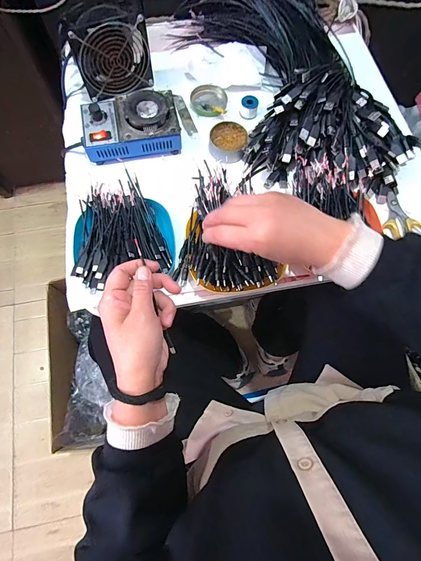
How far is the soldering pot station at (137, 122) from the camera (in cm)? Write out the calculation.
Opposite edges: (82, 133), (178, 120)
Actual size ≈ 15.8 cm
Size in pixels = √((178 - 82)² + (133 - 120)²) = 97 px
Focal length ≈ 300 px
Distance = focal length · actual size / size in pixels = 300 · 15.8 / 97 = 48.9 cm
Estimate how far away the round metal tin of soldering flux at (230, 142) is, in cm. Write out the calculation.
Opposite edges: (228, 121), (228, 163)
Actual size ≈ 7.1 cm
Size in pixels = 163 - 121 = 42 px
Distance = focal length · actual size / size in pixels = 300 · 7.1 / 42 = 50.7 cm
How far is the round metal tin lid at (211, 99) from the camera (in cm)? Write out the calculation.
Opposite edges: (189, 101), (227, 101)
Actual size ≈ 6.9 cm
Size in pixels = 227 - 189 = 38 px
Distance = focal length · actual size / size in pixels = 300 · 6.9 / 38 = 54.5 cm
